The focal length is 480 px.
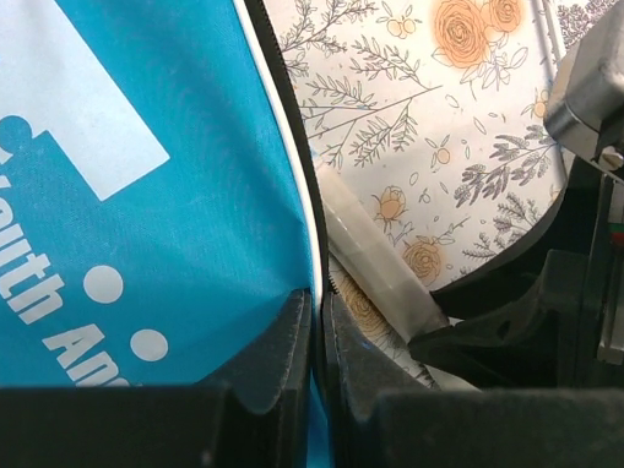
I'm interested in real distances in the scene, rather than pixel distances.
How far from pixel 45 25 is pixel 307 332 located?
0.12 m

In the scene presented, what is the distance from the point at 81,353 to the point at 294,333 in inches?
3.02

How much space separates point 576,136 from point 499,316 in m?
0.09

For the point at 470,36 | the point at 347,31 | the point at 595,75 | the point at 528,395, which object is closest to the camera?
the point at 528,395

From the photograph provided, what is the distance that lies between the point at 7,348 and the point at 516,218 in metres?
0.28

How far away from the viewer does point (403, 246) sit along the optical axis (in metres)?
0.27

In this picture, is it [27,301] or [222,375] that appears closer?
[222,375]

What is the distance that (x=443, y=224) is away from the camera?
28.1 centimetres

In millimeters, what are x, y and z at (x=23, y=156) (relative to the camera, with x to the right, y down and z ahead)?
(-87, -24, 147)

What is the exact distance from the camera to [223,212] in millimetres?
145

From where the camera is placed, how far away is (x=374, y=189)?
0.26 m

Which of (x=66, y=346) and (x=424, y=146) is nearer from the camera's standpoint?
(x=66, y=346)

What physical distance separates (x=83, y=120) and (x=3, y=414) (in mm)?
134

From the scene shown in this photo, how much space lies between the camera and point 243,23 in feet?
0.48

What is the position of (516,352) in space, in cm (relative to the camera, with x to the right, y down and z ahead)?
(8.3, 4.8, 19.1)

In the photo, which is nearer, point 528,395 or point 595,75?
point 528,395

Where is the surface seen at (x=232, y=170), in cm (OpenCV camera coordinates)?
(-2.4, -1.9, 14.5)

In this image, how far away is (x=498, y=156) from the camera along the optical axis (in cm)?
30.0

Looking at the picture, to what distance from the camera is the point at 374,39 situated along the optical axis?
26.3cm

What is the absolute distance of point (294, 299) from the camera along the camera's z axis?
13.4 centimetres

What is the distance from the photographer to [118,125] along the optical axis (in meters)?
0.15

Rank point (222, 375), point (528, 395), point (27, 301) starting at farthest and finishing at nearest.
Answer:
point (27, 301) > point (222, 375) > point (528, 395)

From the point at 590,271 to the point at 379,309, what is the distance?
12.5cm
